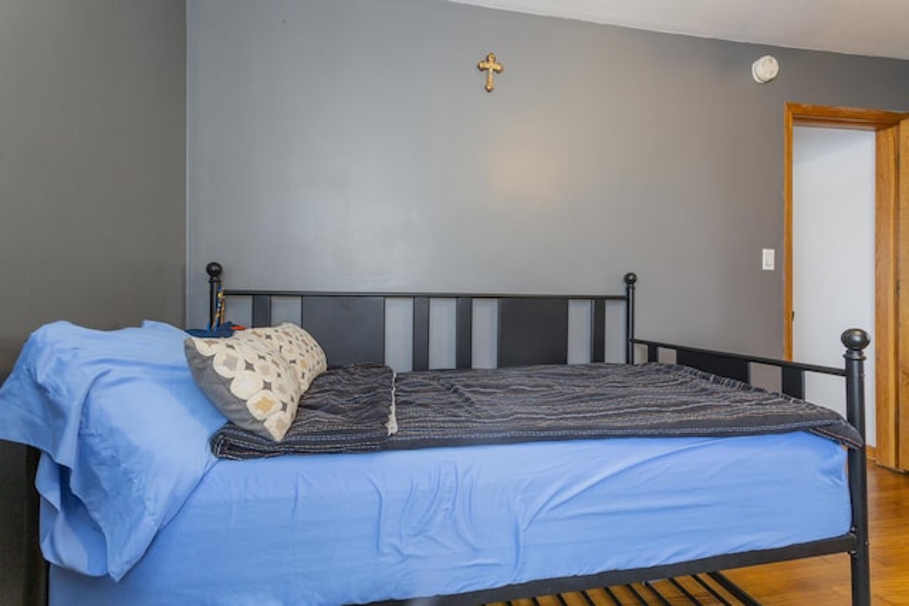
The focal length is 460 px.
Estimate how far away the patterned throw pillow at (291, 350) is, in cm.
134.1
